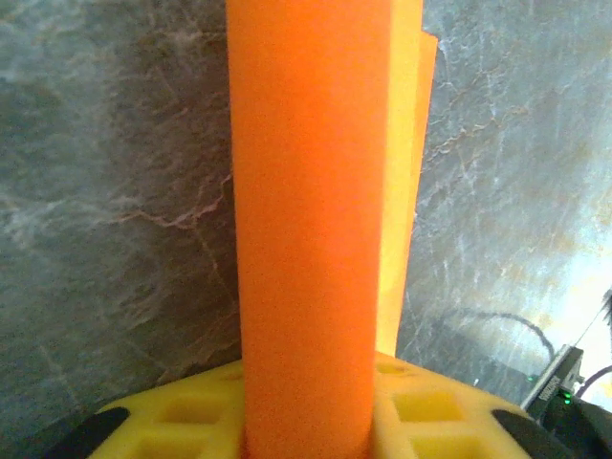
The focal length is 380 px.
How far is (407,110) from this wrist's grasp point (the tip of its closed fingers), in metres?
0.074

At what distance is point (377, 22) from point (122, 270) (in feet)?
0.182

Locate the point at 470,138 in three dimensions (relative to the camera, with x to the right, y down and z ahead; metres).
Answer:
(0.065, -0.035, 0.142)

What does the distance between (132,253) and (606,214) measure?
45.3 centimetres

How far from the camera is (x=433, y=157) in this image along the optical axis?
0.127 meters

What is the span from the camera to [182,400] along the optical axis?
71mm

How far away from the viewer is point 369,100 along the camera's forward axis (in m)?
0.046

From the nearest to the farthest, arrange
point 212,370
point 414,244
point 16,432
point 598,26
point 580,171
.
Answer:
point 16,432 → point 212,370 → point 414,244 → point 598,26 → point 580,171

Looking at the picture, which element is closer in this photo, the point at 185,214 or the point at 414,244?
the point at 185,214

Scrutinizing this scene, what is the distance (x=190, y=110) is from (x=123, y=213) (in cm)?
2.2

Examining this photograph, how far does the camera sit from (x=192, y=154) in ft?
0.229

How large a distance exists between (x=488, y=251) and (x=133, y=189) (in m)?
0.165

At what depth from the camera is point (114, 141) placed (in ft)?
0.198

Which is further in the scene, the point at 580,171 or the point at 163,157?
the point at 580,171

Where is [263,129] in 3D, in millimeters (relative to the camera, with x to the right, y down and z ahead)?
(-5, -12, 46)

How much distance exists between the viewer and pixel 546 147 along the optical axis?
8.06 inches

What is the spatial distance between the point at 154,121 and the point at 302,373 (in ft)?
0.156

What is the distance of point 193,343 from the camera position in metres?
0.079

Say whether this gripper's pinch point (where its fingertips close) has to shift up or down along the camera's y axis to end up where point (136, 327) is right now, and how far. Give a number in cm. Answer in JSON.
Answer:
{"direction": "up", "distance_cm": 1.7}

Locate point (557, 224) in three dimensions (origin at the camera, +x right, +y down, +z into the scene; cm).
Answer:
(17.6, -0.4, 25.5)

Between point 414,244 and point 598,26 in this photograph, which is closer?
point 414,244

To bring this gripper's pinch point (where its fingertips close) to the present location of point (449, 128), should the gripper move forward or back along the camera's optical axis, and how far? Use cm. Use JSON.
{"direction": "forward", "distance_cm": 3.7}

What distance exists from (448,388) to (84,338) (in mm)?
66

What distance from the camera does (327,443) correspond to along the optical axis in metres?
0.056

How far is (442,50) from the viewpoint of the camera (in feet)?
0.383

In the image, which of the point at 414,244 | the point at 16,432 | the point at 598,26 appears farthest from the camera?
the point at 598,26

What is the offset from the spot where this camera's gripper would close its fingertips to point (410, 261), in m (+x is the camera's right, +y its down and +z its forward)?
(0.037, -0.024, 0.038)
